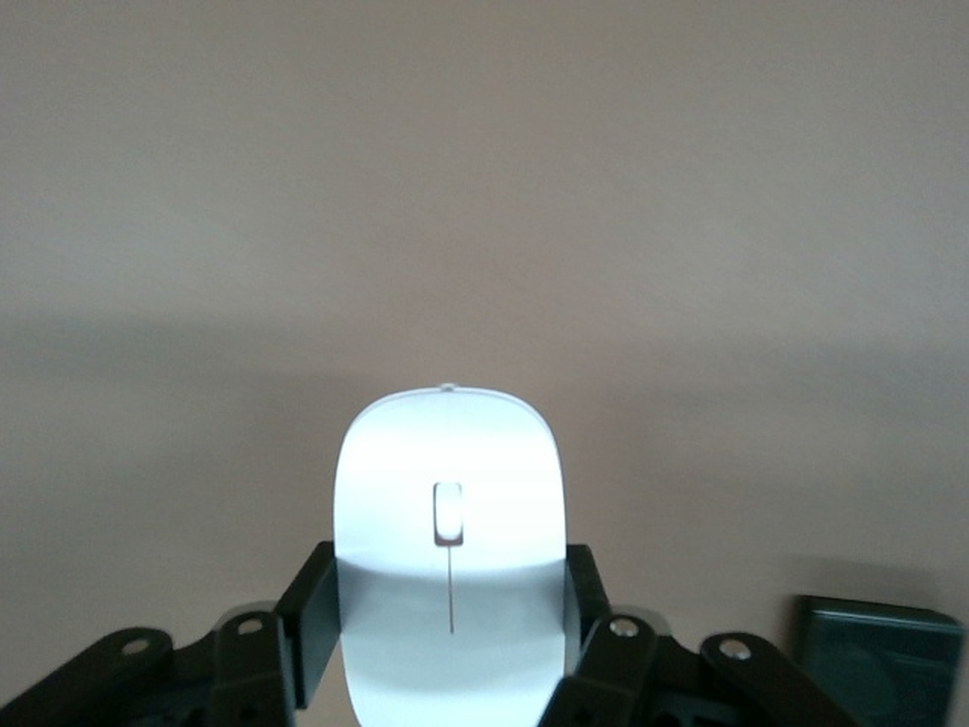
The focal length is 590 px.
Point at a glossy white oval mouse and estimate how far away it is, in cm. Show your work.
Pixel: (448, 500)
Edges: (336, 555), (563, 555)
Apparent span = 563 − 336 = 227 px
Actual span ≈ 5.5 cm
Depth = focal length × actual span / apparent span = 590 × 5.5 / 227 = 14.3 cm
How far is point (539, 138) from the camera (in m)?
0.264
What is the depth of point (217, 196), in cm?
26.7
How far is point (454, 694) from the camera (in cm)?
14.8
